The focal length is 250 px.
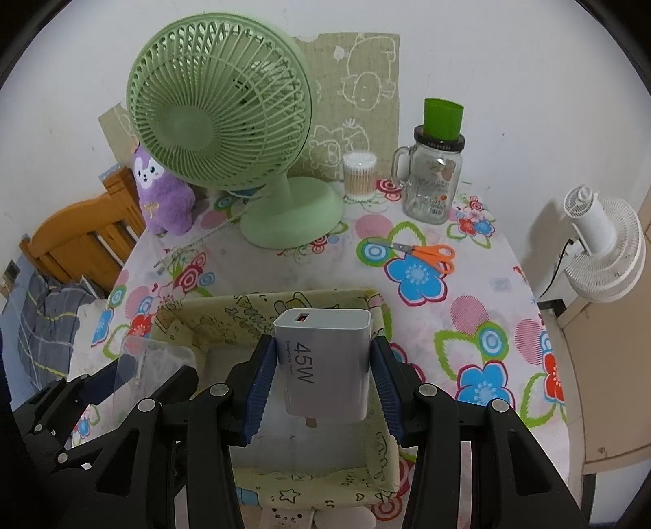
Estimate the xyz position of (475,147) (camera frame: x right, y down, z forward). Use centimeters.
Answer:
(30.1, -26.0, 38.0)

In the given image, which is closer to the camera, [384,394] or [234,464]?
[384,394]

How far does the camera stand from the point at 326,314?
0.12 m

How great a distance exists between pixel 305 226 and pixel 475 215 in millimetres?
290

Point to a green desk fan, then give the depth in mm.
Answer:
(220, 122), 173 mm

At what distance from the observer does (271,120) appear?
17.9cm

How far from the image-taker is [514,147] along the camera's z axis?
358 mm

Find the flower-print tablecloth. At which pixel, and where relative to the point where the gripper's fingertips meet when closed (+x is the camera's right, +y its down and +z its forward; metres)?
[468,309], offset (0.175, 0.001, 0.138)

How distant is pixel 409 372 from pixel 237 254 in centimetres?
33.3

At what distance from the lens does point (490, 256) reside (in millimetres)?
311

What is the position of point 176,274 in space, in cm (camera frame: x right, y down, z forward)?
(-23.9, -0.7, 35.7)

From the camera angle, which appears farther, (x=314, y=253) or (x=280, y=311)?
(x=314, y=253)

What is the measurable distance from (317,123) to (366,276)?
0.28 meters

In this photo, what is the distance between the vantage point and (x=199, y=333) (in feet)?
0.77

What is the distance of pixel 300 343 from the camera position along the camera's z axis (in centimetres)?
11.1

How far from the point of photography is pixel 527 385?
19.7cm

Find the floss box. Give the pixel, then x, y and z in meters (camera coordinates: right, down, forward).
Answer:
[151,358], at (-0.119, 0.055, 0.136)

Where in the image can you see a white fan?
(602, 244)

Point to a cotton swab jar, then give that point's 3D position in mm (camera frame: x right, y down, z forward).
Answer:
[359,173], at (56, -164, 365)

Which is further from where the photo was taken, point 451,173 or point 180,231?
point 180,231

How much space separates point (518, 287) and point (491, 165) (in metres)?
0.29

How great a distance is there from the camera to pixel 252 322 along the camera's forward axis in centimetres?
21.4
